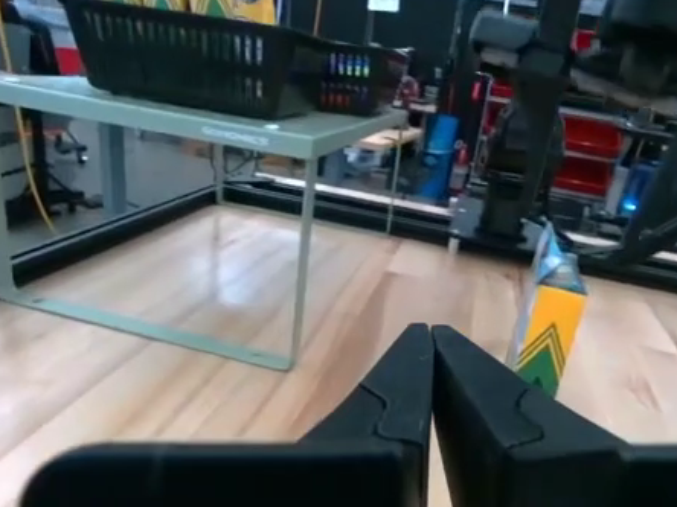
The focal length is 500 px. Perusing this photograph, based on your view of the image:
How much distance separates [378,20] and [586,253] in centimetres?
354.8

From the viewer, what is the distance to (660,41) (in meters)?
0.226

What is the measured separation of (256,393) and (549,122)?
0.763 ft

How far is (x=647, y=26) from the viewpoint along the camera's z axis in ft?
0.726

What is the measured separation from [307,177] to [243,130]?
43mm

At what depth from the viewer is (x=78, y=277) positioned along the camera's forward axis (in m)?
0.423

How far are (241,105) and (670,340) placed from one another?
416 mm

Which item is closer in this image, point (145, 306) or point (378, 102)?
point (145, 306)

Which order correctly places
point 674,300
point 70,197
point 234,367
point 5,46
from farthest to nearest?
point 70,197, point 5,46, point 674,300, point 234,367

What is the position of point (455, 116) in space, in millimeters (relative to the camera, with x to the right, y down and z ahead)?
(861, -1008, 3579)

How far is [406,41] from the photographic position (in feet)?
11.901

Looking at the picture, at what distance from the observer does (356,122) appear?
1.240 feet

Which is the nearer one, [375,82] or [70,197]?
[375,82]

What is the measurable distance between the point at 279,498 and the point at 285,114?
0.323 meters

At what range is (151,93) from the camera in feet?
1.080

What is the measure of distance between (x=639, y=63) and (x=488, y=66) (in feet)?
0.281

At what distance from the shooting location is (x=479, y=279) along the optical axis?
0.512m

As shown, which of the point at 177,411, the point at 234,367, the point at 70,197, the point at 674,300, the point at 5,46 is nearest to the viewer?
the point at 177,411

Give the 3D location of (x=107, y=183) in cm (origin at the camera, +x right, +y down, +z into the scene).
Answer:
(-118.9, -36.3, 268.8)

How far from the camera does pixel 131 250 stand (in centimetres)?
49.0

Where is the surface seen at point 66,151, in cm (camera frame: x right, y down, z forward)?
(-162.3, -61.2, 313.3)

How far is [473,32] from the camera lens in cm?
27.2

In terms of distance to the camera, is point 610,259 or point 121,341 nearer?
point 121,341
